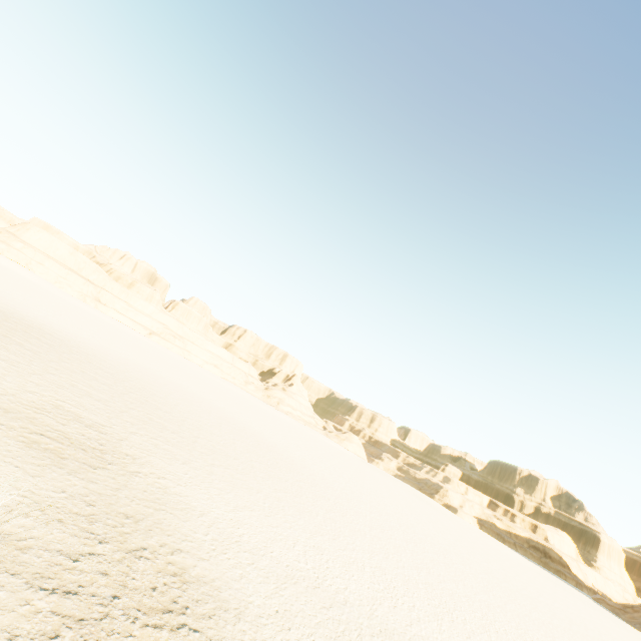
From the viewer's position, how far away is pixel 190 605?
6.00 metres

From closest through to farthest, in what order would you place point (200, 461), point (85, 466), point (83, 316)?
point (85, 466)
point (200, 461)
point (83, 316)

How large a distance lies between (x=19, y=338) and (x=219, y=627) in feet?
61.5

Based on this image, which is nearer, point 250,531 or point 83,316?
point 250,531

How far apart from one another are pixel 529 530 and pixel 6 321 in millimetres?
102227

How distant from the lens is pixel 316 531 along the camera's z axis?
1376cm

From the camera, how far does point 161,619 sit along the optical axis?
537 cm

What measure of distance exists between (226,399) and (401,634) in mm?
41307

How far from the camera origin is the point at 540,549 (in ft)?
233

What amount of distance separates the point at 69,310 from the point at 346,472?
1709 inches

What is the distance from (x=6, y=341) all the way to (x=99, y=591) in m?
15.7

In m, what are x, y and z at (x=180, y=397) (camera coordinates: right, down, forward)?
(-11.82, 6.48, 27.12)

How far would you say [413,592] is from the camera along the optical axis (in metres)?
13.1

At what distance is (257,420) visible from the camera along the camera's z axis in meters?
43.1

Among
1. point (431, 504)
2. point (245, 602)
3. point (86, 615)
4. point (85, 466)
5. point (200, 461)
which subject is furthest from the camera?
point (431, 504)

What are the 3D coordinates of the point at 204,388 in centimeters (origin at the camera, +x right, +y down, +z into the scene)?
(-1623, 949, 4497)

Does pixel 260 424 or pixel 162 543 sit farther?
pixel 260 424

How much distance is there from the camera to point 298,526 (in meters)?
13.1

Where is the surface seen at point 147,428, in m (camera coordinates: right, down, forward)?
(-7.82, 4.87, 14.51)

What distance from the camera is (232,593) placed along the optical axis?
6969 mm

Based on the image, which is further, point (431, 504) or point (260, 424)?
point (431, 504)

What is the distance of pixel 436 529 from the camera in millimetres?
36312

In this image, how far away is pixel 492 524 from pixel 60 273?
11494 cm
